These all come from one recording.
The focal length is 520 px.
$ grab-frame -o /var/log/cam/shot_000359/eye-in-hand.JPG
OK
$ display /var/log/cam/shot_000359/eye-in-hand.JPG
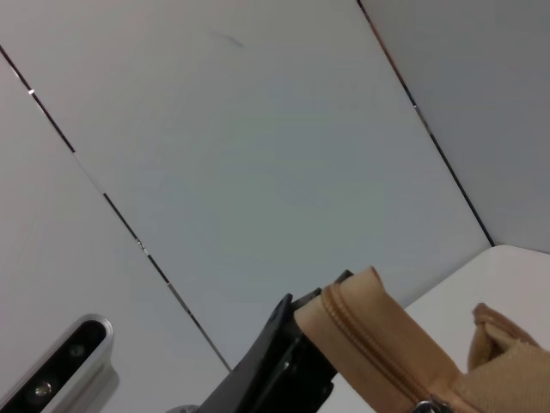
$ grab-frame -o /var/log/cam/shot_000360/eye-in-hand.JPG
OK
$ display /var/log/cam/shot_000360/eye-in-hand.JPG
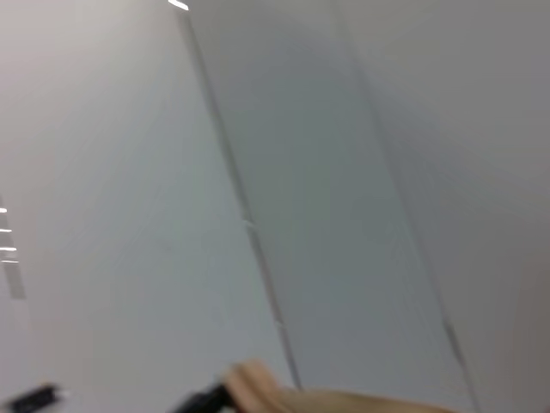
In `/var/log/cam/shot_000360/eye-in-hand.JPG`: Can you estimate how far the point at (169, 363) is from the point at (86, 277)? about 19.1 cm
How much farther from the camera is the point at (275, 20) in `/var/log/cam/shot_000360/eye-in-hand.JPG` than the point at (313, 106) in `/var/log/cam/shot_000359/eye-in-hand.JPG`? 21.0 cm
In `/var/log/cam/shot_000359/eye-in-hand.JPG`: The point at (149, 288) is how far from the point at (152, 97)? about 23.4 cm
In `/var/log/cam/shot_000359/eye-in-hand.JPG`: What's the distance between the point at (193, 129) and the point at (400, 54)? about 26.9 cm
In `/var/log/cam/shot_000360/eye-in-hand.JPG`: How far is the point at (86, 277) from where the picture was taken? about 82.7 cm
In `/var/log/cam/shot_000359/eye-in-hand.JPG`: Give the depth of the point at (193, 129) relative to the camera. about 63.6 cm
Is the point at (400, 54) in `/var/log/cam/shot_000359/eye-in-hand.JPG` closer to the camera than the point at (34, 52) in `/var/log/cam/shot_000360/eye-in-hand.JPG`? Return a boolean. true
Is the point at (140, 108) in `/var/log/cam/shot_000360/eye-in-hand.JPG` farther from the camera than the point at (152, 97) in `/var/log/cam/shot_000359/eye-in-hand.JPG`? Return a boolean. true
